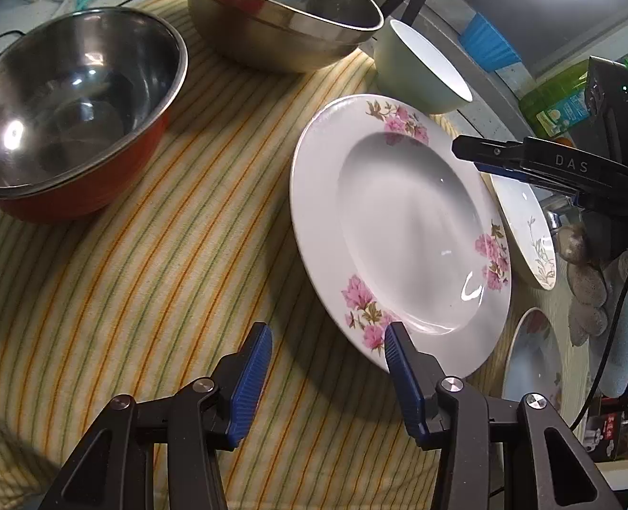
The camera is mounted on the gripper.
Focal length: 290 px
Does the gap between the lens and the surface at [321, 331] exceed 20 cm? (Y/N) N
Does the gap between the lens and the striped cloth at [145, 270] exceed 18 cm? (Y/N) N
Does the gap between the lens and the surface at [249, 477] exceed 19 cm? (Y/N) N
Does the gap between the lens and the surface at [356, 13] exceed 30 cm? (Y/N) N
